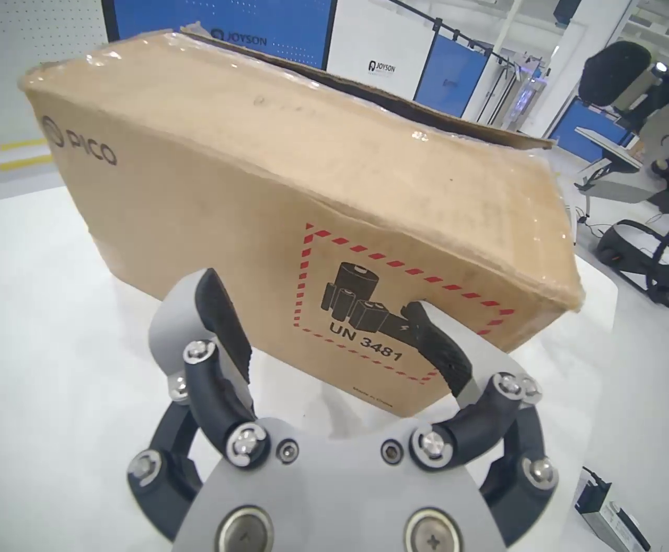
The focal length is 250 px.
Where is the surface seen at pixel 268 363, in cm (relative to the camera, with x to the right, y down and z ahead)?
(-6.2, 7.5, 21.4)

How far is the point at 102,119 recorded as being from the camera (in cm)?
10.9

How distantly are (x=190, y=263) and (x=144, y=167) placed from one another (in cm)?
6.3

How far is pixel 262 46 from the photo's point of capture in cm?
170.6

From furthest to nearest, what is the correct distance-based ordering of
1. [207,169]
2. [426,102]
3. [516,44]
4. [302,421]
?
[516,44]
[426,102]
[302,421]
[207,169]

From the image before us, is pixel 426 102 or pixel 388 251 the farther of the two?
pixel 426 102

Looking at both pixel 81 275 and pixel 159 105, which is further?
pixel 81 275

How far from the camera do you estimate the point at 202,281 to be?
92 mm

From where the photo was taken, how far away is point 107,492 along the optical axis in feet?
0.45

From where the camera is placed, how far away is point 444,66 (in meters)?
2.97

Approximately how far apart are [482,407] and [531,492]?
2.4cm

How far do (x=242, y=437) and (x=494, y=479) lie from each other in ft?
0.23

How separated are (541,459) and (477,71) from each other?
4.91m

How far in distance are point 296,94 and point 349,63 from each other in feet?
9.16

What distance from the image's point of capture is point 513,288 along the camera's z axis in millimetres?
101

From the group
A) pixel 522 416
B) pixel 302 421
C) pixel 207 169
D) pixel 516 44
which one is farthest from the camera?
pixel 516 44

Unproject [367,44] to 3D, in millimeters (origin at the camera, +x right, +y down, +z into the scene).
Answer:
(244, -2140, 2200)

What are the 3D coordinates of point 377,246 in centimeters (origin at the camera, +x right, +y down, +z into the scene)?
(1.6, -1.3, 10.9)

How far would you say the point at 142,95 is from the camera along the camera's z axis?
4.48 inches

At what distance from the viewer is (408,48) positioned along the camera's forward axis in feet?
8.16

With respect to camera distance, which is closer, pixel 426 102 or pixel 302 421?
pixel 302 421

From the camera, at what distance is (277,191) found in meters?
0.10
